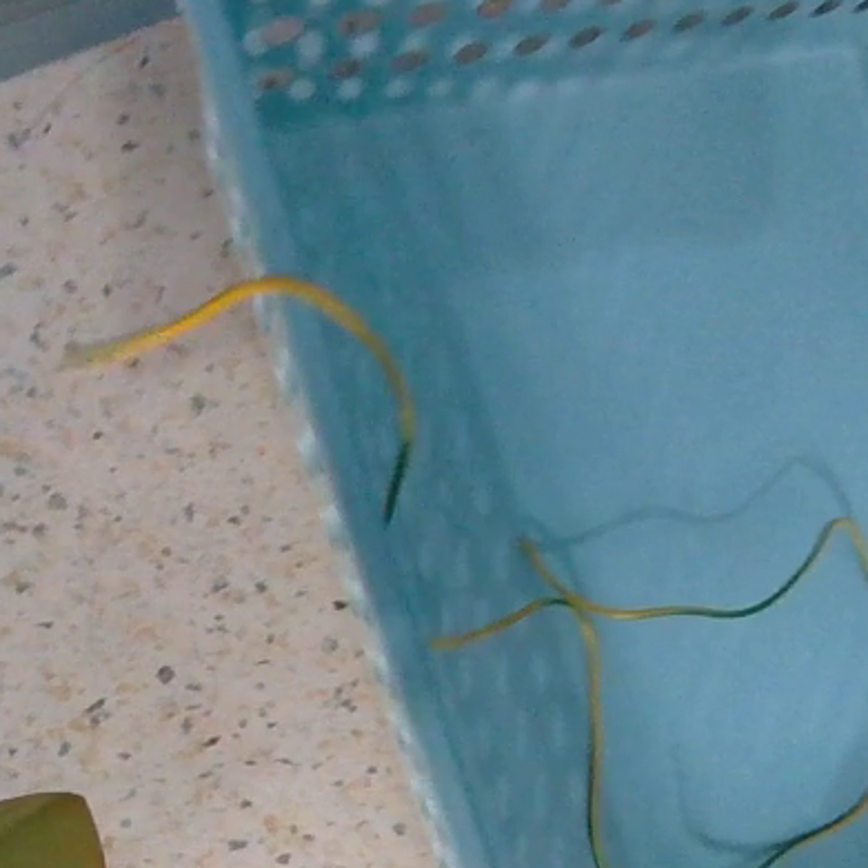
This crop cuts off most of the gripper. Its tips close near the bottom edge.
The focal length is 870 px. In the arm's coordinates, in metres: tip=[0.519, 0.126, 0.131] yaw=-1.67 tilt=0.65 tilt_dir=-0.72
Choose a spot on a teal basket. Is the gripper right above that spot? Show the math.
Teal basket: at (722, 276)
Going straight down, the gripper lands at: (440, 784)
Gap right in the image ≈ 0.101 m
Gap up in the image ≈ 0.108 m
Image right, in the arm's axes = (cos(yaw), sin(yaw)) = (cos(-1.67), sin(-1.67)) = (-0.099, -0.995)
Image up, in the arm's axes = (-sin(yaw), cos(yaw)) = (0.995, -0.099)
Move = gap right × image right + gap up × image up = 0.101 × (-0.099, -0.995) + 0.108 × (0.995, -0.099) = (0.097, -0.111) m
New position = tip + move = (0.519, 0.126) + (0.097, -0.111) = (0.616, 0.015) m
Length of the move = √(0.097² + (-0.111)²) = 0.147 m
Lined up (within 0.02 m)? 0.147 ≥ 0.02, so no
